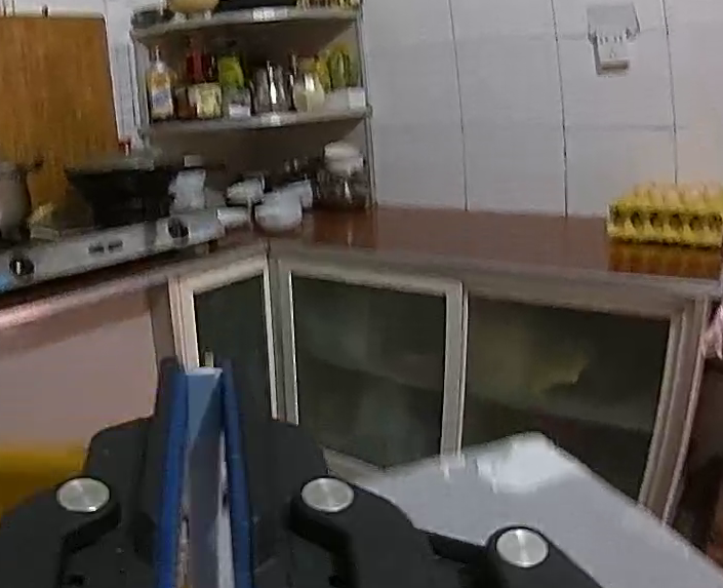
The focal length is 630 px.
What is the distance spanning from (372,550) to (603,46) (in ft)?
5.781

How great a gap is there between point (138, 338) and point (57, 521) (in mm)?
1423

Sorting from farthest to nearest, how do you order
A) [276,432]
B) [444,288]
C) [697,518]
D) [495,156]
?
[495,156], [697,518], [444,288], [276,432]

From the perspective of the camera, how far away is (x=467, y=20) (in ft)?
5.742

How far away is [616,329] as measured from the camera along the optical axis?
1.195 metres

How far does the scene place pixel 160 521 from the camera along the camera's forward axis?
2.81 inches

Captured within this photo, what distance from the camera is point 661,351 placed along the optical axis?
3.745 ft

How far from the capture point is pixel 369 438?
1655 mm

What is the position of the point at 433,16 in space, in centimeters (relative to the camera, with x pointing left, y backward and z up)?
(-25.3, -181.2, 83.0)

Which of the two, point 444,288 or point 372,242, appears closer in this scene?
point 444,288

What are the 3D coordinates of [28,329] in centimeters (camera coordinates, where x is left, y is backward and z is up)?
(66.6, -115.3, -8.7)

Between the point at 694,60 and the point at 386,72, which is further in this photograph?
the point at 386,72

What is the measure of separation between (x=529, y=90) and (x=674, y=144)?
0.451 meters

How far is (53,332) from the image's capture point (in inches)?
47.47

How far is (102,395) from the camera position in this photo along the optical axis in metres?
1.343

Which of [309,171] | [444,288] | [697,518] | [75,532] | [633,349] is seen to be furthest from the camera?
[309,171]

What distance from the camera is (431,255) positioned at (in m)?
1.392

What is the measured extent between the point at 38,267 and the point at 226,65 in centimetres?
104.3

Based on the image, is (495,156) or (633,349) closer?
(633,349)

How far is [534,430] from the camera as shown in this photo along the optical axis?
1.371 meters

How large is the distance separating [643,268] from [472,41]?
0.940 meters

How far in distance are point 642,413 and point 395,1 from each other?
4.641 feet

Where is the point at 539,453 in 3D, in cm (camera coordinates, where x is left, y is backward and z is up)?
(-18.1, -59.8, -15.7)
